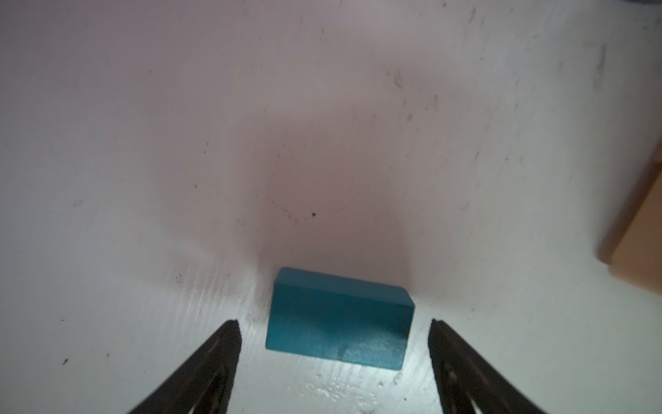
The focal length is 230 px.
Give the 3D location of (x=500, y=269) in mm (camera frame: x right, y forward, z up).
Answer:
(77, 105, -28)

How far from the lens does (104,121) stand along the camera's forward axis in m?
0.098

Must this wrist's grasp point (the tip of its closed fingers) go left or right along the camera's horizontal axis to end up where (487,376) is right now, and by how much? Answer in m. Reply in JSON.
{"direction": "right", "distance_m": 0.044}

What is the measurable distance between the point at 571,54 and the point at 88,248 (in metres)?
0.222

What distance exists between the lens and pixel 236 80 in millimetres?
96

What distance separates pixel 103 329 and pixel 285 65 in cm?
14.3

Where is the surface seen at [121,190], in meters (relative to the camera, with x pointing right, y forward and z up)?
(-0.093, 0.102, 0.005)

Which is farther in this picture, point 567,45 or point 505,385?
point 567,45

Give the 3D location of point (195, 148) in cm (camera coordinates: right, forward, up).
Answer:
(-5.9, 10.0, 2.2)

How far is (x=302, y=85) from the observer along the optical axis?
0.096 m

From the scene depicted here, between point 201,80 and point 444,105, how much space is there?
0.102 m

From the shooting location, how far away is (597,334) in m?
0.109

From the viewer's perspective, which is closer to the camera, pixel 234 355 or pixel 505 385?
pixel 505 385

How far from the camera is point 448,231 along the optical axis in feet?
0.340

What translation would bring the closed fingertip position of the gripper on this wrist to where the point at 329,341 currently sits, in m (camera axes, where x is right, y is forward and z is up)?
(-0.001, 0.002, -0.004)

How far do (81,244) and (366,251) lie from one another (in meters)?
0.130

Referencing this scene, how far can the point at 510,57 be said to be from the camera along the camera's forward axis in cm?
9.3

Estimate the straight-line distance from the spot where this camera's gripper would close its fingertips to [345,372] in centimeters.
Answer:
3.5

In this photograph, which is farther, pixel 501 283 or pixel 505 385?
pixel 501 283

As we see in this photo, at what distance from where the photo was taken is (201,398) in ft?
0.241

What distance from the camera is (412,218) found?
0.103 meters

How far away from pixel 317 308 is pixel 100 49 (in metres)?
0.133

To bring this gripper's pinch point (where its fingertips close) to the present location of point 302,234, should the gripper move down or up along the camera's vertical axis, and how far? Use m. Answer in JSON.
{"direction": "up", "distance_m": 0.037}

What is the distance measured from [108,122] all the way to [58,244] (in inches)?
2.29

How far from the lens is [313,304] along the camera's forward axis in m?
0.095
